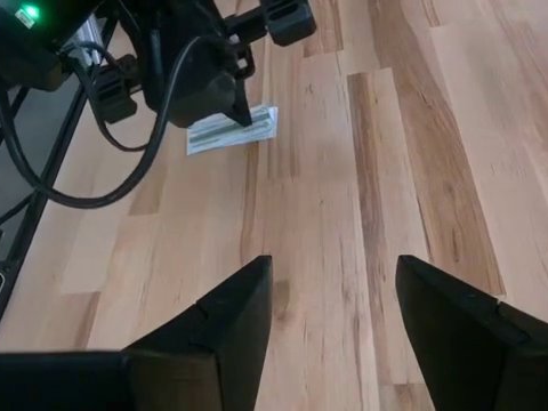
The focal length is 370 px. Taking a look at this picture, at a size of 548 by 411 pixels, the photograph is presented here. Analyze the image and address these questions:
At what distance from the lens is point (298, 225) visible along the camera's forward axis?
295 mm

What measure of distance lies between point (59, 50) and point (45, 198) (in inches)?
9.07

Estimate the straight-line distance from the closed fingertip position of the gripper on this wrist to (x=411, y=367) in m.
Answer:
0.155

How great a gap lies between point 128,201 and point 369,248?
0.230 m

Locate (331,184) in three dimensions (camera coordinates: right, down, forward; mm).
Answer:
(49, -18, 305)

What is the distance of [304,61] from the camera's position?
0.390 meters

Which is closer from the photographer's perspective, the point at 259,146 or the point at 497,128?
the point at 497,128

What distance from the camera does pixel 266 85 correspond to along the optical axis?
1.275ft

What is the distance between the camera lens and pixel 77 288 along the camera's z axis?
0.327 m

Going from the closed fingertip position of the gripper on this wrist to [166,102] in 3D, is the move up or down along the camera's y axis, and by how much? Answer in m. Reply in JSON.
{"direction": "up", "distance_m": 0.080}

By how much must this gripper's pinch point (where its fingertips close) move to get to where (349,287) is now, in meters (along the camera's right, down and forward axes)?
(0.034, 0.040, 0.150)

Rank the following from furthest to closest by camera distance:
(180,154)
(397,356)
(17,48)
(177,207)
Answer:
(180,154) > (177,207) > (397,356) > (17,48)

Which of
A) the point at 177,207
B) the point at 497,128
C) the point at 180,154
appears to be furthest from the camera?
the point at 180,154

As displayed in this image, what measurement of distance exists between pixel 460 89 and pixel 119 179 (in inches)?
13.18

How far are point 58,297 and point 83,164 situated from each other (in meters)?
0.145

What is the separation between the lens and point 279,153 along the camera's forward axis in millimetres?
338

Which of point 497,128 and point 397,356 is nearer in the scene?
point 397,356

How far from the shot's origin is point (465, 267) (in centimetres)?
24.0

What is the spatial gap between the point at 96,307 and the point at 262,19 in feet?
0.851

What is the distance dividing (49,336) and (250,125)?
0.248 metres

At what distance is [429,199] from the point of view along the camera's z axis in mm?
272

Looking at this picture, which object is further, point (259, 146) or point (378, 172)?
point (259, 146)

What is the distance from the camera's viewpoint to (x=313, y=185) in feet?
1.015

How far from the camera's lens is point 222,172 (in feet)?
1.134

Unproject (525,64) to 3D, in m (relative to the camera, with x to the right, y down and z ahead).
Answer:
(0.223, -0.125, 0.307)

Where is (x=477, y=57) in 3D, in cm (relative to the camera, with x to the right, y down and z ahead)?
(19.0, -13.8, 32.6)

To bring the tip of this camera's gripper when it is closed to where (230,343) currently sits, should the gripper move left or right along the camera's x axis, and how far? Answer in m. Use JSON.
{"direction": "left", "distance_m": 0.028}
